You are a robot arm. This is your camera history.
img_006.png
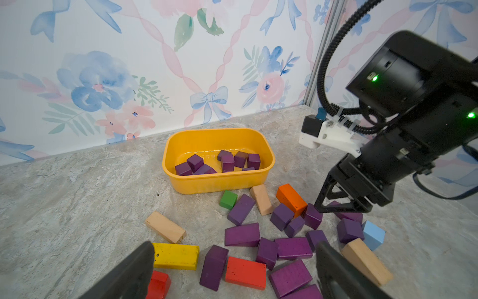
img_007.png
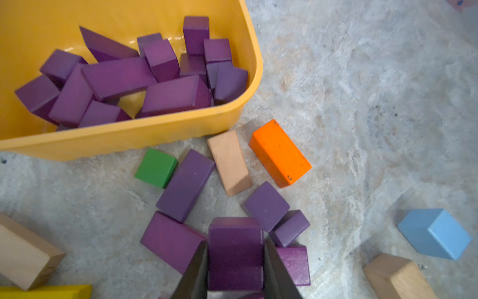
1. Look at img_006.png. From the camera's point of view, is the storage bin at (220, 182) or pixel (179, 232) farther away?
storage bin at (220, 182)
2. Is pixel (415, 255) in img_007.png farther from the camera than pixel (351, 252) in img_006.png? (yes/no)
no
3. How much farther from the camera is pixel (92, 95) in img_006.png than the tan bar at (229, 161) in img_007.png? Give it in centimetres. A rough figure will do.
26
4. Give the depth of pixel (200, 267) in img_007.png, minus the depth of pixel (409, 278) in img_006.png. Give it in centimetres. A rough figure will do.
-20
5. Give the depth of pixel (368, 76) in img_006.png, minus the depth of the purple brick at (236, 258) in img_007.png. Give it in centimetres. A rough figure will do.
10
